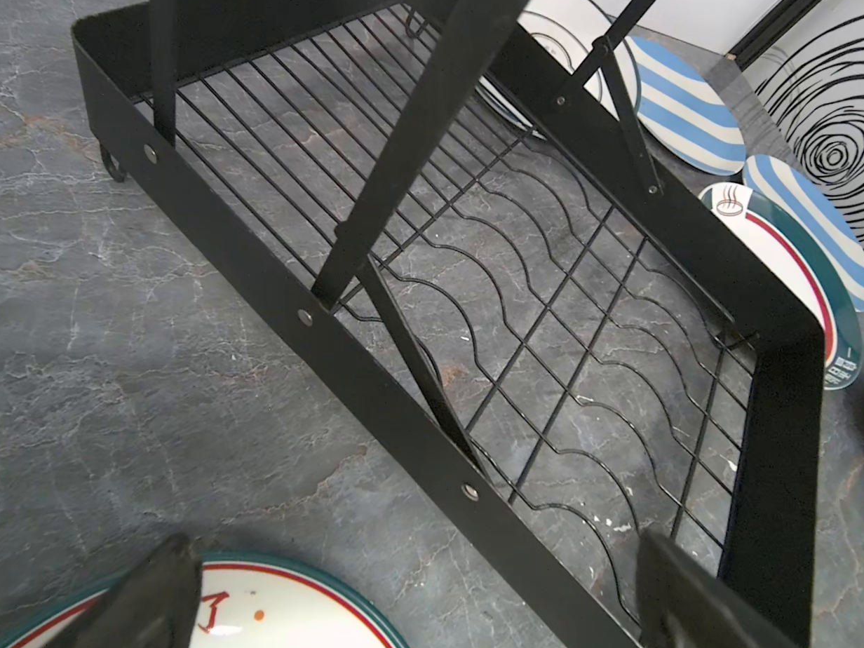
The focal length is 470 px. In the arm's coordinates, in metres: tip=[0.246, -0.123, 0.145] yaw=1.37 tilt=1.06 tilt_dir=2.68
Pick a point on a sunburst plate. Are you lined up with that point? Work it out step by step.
Sunburst plate: at (304, 615)
Spot straight below the gripper: (297, 566)
Error right in the picture ~ 0.005 m
Error up in the picture ~ -0.016 m
Picture right, in the arm's axes = (cos(yaw), sin(yaw)) = (cos(1.37), sin(1.37)) = (0.199, 0.980)
Picture up, in the arm's axes = (-sin(yaw), cos(yaw)) = (-0.980, 0.199)
Move = error right * picture right + error up * picture up = 0.005 * (0.199, 0.980) + (-0.016) * (-0.980, 0.199) = (0.017, 0.002) m
Goal = tip + move = (0.246, -0.123) + (0.017, 0.002) = (0.263, -0.121) m
Distance to move = sqrt(0.017**2 + 0.002**2) = 0.017 m
Lined up (within 0.02 m)? 0.017 < 0.02, so yes
